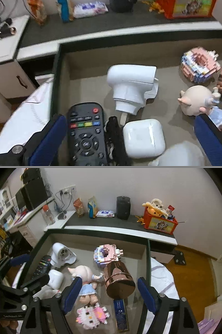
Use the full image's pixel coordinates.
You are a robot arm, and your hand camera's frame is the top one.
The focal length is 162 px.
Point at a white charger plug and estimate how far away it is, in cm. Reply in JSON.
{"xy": [130, 83], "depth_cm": 16.5}
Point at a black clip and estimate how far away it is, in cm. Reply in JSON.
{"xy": [122, 156], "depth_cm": 14.7}
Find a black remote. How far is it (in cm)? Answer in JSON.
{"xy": [91, 161], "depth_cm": 14.1}
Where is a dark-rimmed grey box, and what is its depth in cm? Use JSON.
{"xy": [91, 49], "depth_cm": 20.7}
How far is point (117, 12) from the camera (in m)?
0.885
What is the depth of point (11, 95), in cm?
85.3
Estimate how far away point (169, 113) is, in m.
0.192
